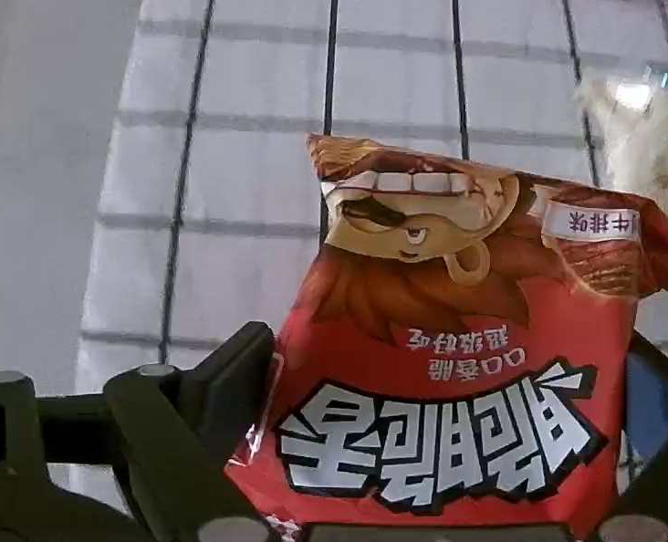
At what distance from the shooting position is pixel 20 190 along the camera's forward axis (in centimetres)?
21.6

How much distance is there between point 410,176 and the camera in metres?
0.14

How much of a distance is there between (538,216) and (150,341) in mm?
124

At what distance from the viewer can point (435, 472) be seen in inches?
4.67

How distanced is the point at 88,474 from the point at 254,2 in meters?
0.18

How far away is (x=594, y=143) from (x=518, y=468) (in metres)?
0.15

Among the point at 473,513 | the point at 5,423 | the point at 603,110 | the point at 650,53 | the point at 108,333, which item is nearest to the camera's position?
the point at 5,423

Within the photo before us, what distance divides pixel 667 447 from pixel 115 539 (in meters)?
0.06

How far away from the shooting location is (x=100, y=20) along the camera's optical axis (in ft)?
0.79

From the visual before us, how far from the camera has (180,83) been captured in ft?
0.76

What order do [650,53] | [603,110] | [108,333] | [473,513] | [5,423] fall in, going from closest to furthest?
[5,423] → [473,513] → [108,333] → [603,110] → [650,53]

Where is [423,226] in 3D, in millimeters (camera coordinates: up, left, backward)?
(9, -17, -132)

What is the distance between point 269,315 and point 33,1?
0.16 metres

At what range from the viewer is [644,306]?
21.2 cm

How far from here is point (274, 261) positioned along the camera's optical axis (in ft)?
0.70

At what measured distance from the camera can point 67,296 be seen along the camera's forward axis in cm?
20.6

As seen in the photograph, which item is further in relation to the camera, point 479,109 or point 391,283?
point 479,109

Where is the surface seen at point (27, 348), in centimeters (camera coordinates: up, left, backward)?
(-2.7, 9.7, -20.0)

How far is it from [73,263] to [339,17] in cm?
13.1

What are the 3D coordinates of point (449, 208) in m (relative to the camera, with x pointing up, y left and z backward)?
(0.012, -0.023, -0.133)

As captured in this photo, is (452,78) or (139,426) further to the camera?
(452,78)

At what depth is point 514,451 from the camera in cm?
11.8

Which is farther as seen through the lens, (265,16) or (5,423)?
(265,16)
